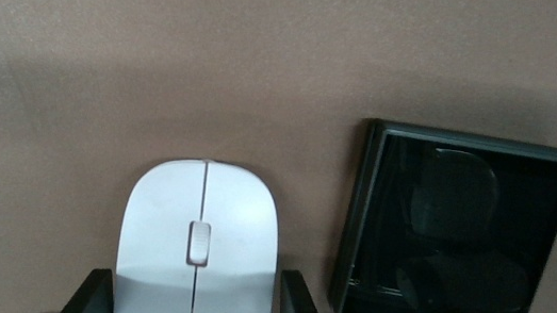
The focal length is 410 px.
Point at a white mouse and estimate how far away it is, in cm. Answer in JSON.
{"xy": [198, 244], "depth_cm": 14.6}
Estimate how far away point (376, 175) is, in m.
0.147
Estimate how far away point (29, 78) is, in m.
0.151
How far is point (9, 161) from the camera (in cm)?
15.8
